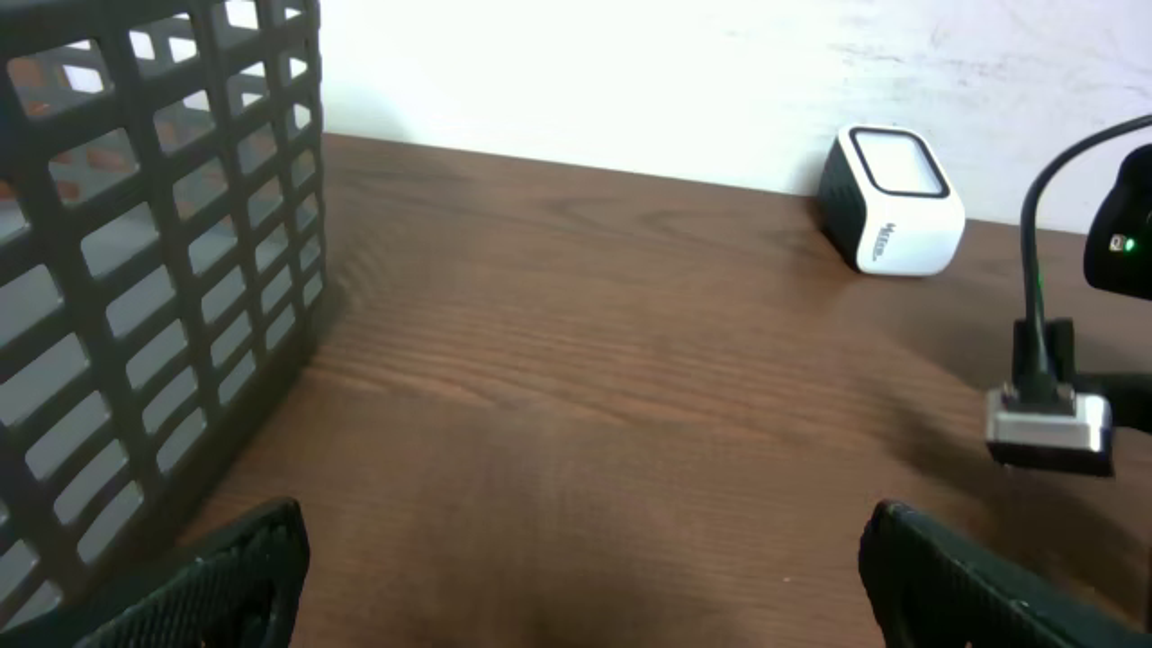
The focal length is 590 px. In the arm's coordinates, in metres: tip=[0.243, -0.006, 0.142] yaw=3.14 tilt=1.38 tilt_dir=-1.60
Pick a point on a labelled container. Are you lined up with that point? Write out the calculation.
Labelled container: at (162, 116)
Spot straight below the gripper: below the image
Error right in the image ≈ -0.133 m
Error up in the image ≈ 0.130 m
Image right, in the arm's axes = (cos(yaw), sin(yaw)) = (cos(3.14), sin(3.14)) = (-1.000, 0.002)
Image up, in the arm's axes = (-sin(yaw), cos(yaw)) = (-0.002, -1.000)
Move = error right × image right + error up × image up = -0.133 × (-1.000, 0.002) + 0.130 × (-0.002, -1.000) = (0.133, -0.130) m
New position = tip + move = (0.243, -0.006) + (0.133, -0.130) = (0.376, -0.136) m
Length of the move = √(0.133² + (-0.130)²) = 0.186 m
Lined up (within 0.02 m)? 0.186 ≥ 0.02, so no
